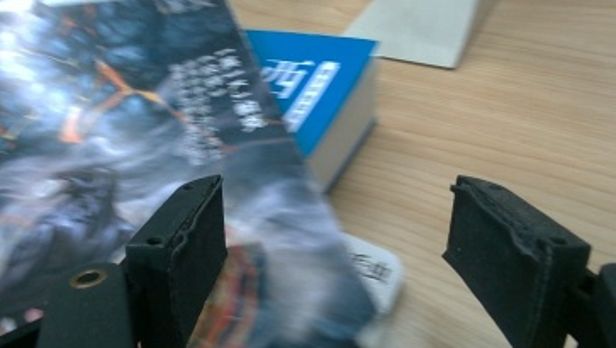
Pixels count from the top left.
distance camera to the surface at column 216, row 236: 8.9 centimetres.
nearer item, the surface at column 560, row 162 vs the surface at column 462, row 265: The surface at column 462, row 265.
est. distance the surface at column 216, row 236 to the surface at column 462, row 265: 6.0 centimetres.
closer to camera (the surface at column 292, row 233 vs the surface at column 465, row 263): The surface at column 465, row 263.
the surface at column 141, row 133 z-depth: 14.7 centimetres.
